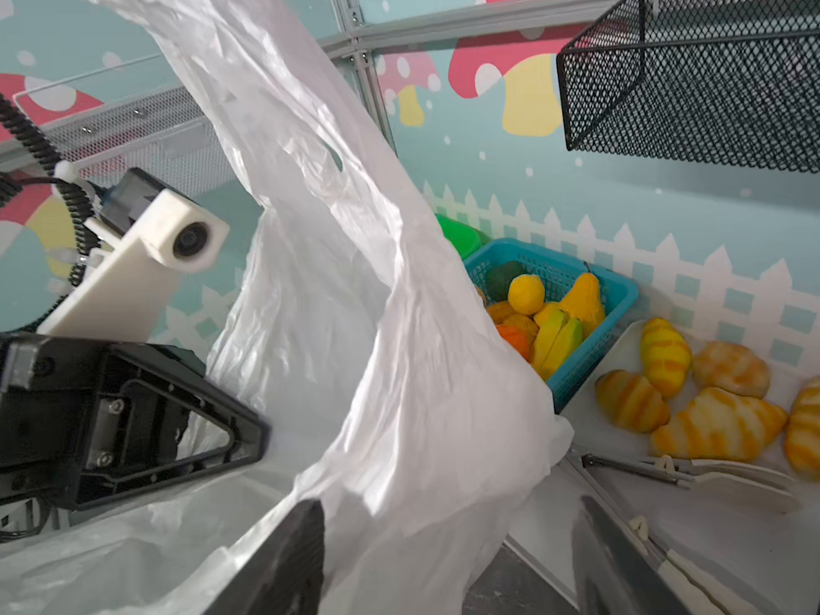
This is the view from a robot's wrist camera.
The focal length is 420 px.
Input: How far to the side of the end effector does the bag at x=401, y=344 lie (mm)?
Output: 11 millimeters left
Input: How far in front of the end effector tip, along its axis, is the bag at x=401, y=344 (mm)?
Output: approximately 31 millimeters
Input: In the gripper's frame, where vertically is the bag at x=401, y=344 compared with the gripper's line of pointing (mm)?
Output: 26 millimeters up
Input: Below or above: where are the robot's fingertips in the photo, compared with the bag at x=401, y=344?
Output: below
